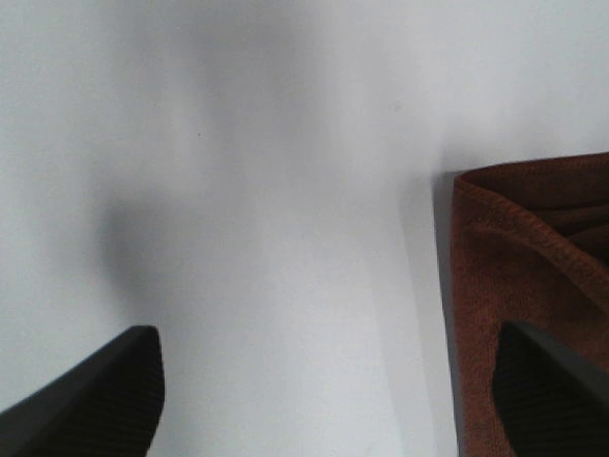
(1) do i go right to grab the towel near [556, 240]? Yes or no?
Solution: yes
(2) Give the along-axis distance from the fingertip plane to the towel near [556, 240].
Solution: 3.9in ahead.
